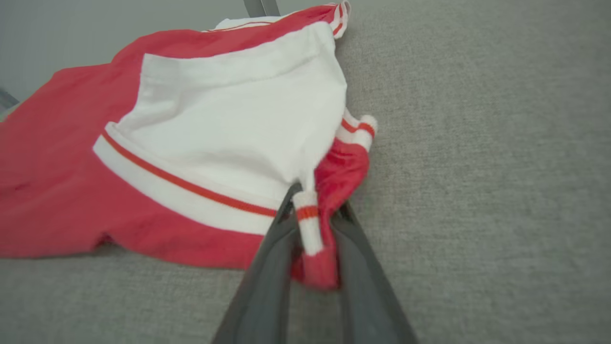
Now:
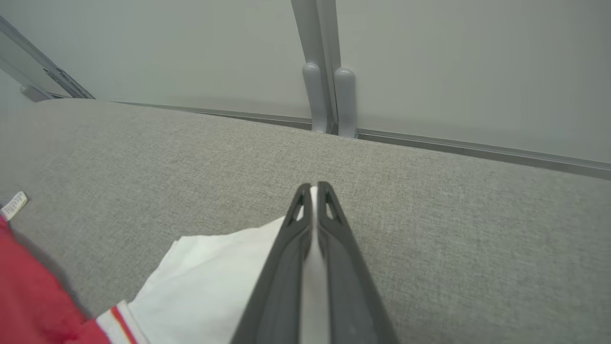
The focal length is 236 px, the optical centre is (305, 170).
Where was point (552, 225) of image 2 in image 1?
out of view
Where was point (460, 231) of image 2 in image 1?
out of view
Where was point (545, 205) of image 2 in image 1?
out of view
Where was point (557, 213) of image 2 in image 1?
out of view
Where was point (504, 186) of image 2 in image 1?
out of view
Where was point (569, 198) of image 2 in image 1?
out of view
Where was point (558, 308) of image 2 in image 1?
out of view
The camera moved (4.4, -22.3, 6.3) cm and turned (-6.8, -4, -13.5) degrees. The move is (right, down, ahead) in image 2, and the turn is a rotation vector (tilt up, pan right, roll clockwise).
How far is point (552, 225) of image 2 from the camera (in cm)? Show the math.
Match in image 1: out of view, so can't triangulate
Depth ≈ 14.4 cm
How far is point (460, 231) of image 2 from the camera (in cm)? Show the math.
Match in image 1: out of view, so can't triangulate
Depth ≈ 14.8 cm
